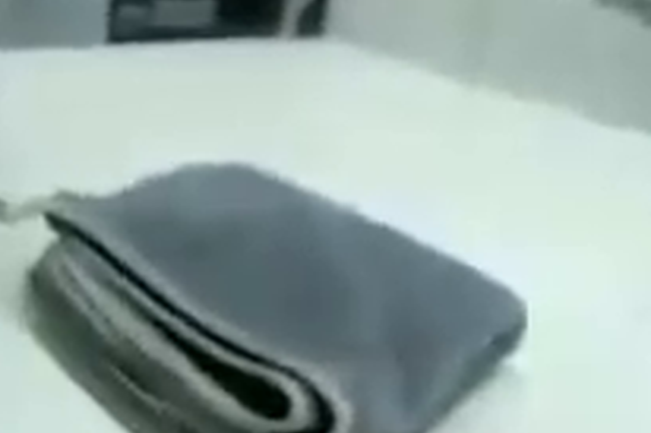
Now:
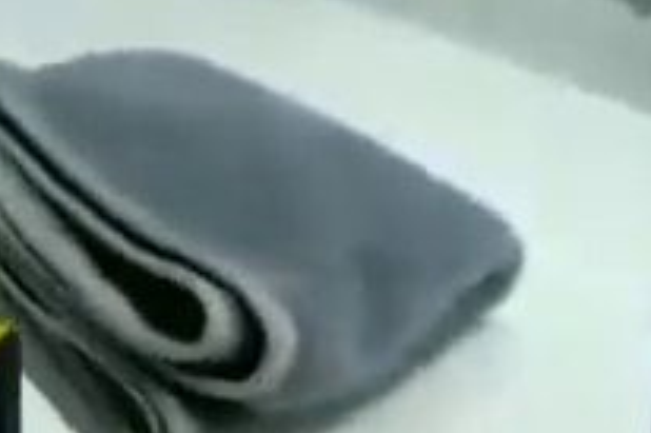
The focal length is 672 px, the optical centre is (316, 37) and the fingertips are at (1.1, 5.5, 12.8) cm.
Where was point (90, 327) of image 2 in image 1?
[198, 411]
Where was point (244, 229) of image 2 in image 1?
[298, 319]
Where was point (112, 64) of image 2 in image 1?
[175, 182]
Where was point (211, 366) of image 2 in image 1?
out of view
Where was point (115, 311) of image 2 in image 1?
[214, 398]
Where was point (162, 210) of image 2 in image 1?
[236, 315]
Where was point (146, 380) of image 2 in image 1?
out of view
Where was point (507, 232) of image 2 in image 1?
[511, 298]
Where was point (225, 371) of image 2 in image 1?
out of view
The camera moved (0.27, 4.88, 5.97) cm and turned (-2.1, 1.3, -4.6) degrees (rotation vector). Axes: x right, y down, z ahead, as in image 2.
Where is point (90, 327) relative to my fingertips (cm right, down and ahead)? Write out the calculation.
Same point in image 1: (198, 411)
Lens distortion: noticeable, but triangulation still works here
Corrected for the turn = (198, 411) rotated by (2.1, -1.3, 4.6) degrees = (156, 370)
Parallax in x = 156 − 90 = 66 px
Pixels from centre = 156 − 316 = -160 px
Depth = (focal length × move right − pixels from centre × move ahead) ÷ parallax = (672 × 0.27 − (-160) × 5.97) ÷ 66 = (181.44 − (-955.2)) ÷ 66 = 1136.64 ÷ 66 = 17.2 cm
Right of the camera ≈ -6.5 cm
Down from the camera ≈ 8.4 cm
Offset = (right, down, depth) − fingertips = (-6.5, 8.4, 17.2) − (1.1, 5.5, 12.8) = (-7.6, 2.9, 4.4) cm
Is that point where the fingertips would close? no
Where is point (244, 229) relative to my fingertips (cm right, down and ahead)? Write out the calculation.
Same point in image 1: (298, 319)
Lens distortion: too large to triangulate
Depth by eye ≈ 20.9 cm
Right of the camera ≈ -2.3 cm
Down from the camera ≈ 6.2 cm
Offset = (right, down, depth) − fingertips = (-2.3, 6.2, 20.9) − (1.1, 5.5, 12.8) = (-3.4, 0.7, 8.1) cm
Is that point where the fingertips would close? no
